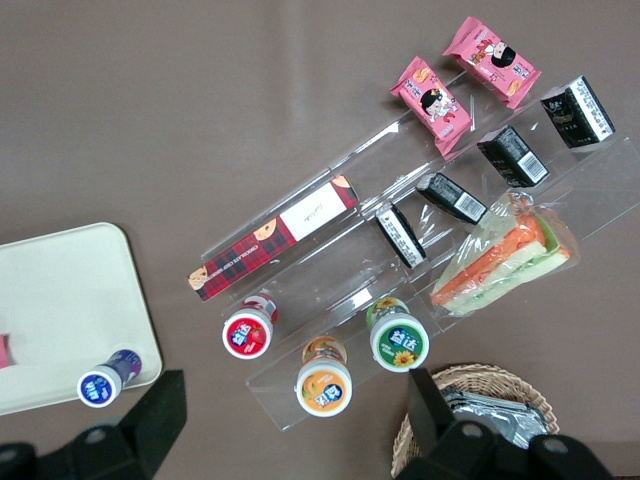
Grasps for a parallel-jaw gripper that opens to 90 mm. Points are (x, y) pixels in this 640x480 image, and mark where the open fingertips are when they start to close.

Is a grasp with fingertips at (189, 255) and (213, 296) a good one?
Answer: No

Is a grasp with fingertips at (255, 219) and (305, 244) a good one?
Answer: Yes

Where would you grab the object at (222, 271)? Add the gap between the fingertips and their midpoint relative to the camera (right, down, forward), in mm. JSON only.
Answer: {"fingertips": [[261, 216], [288, 256]], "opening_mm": 63, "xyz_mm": [-65, -6, 506]}

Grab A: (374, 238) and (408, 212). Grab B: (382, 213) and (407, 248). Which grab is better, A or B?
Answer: A

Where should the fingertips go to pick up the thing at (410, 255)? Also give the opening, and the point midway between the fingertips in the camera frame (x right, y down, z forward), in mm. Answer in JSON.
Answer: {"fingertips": [[379, 245], [415, 221]], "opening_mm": 53, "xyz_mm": [89, -9, 473]}

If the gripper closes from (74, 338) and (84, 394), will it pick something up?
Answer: No

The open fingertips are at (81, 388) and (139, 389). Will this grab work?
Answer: Yes

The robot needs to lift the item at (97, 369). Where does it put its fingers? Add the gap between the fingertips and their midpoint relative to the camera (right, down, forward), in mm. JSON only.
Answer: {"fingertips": [[91, 360], [126, 397]], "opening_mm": 74, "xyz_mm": [-316, 203, 560]}

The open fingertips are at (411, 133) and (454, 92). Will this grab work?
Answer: Yes

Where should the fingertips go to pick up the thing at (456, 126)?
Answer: [[414, 138], [445, 79]]

